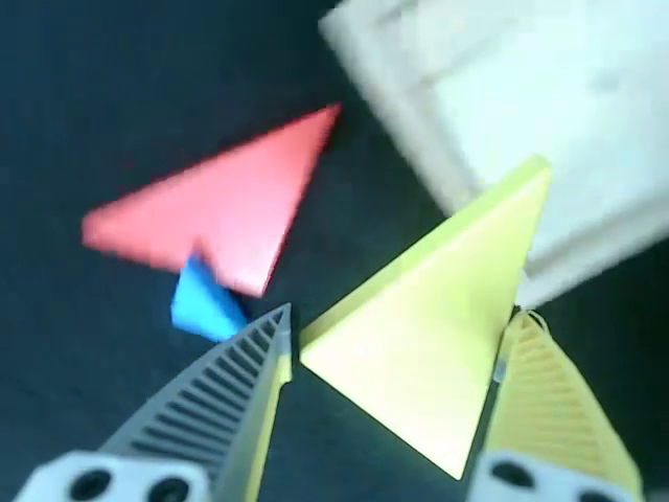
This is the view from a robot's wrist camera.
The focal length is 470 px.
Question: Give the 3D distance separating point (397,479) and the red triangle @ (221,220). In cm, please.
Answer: roughly 14.8 cm

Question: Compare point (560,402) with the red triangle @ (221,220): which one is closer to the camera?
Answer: point (560,402)

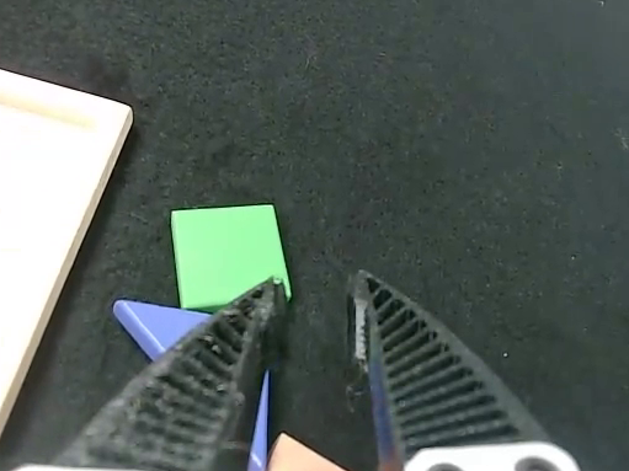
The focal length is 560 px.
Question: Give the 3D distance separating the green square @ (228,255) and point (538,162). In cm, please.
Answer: roughly 15.2 cm

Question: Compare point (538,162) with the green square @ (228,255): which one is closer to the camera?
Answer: the green square @ (228,255)

